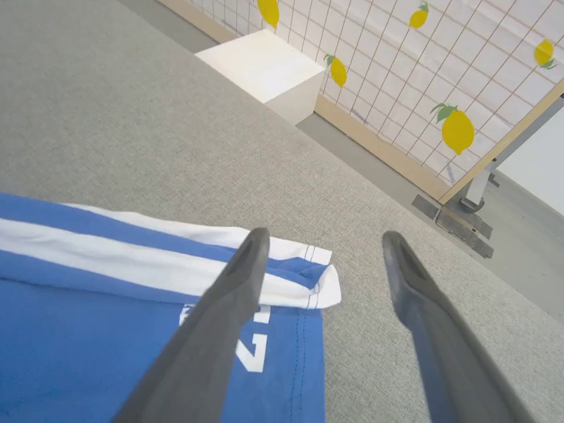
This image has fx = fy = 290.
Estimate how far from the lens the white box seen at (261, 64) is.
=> Looks like 73.3 cm.
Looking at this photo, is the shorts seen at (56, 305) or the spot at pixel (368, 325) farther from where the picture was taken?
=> Farther: the spot at pixel (368, 325)
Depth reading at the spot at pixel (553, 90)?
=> I'd estimate 46.5 cm.
